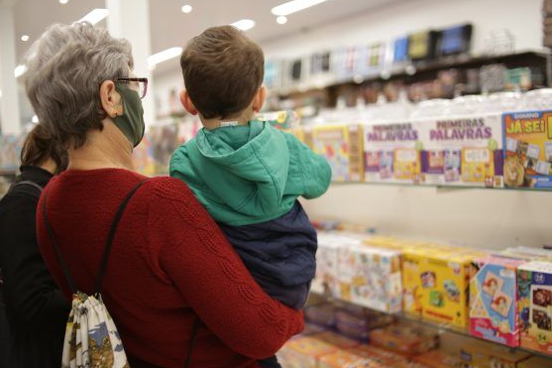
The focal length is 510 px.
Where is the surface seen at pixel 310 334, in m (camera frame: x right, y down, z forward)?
(0.19, 0.80, 2.71)

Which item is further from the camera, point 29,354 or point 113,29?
point 113,29

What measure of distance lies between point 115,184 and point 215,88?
261mm

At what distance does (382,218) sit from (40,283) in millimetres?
1929

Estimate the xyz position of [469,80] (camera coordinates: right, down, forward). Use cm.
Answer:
(213, -113, 564)

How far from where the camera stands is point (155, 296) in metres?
0.94

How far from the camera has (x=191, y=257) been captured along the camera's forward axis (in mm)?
902

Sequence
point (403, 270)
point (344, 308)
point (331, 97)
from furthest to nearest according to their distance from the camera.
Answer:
1. point (331, 97)
2. point (344, 308)
3. point (403, 270)

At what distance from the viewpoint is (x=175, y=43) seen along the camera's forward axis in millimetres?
2185

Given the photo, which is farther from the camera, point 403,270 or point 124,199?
point 403,270

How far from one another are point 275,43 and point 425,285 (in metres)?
5.78

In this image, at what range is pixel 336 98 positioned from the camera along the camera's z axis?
760 cm

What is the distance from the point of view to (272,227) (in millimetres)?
1049

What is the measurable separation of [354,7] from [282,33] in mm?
1164

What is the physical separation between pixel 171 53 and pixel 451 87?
13.0 ft

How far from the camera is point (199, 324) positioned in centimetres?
101

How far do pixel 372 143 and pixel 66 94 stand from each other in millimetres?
1447

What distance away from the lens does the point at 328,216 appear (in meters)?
3.06

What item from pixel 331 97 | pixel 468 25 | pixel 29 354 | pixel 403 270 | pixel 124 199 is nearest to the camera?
pixel 124 199

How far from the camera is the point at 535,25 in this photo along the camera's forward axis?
5452mm

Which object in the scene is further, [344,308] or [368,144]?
[344,308]

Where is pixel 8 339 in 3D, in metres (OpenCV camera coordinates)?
(-0.66, 0.38, 1.25)

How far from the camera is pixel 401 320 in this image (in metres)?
2.49
